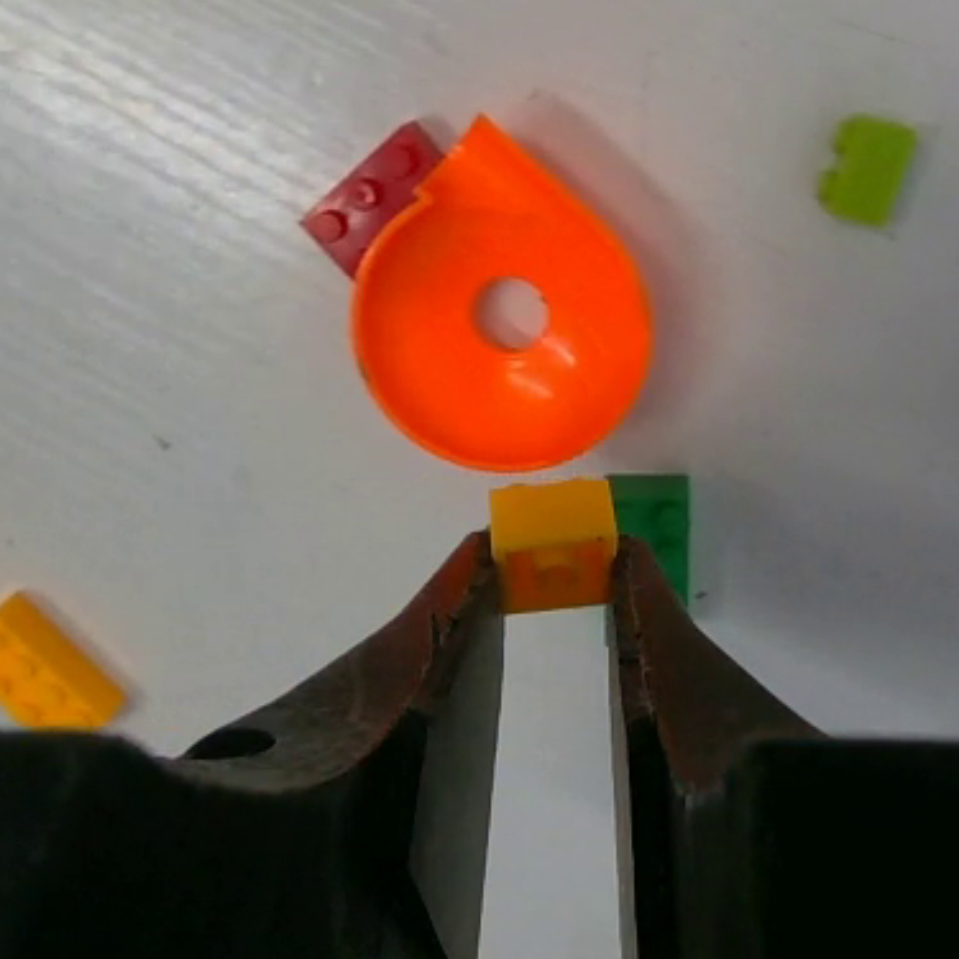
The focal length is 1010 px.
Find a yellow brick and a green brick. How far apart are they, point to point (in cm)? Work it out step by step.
Yellow brick: at (19, 655), depth: about 20.0 cm
Green brick: at (860, 190), depth: about 15.8 cm
Difference across the image: about 17.8 cm
Depth difference = 20.0 - 15.8 = 4.2 cm
Distance = sqrt(difference across the image^2 + depth difference^2) = sqrt(17.8^2 + 4.2^2) = 18.3 cm
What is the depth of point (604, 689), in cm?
8.8
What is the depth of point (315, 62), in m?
0.16
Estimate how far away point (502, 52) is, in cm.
15.9
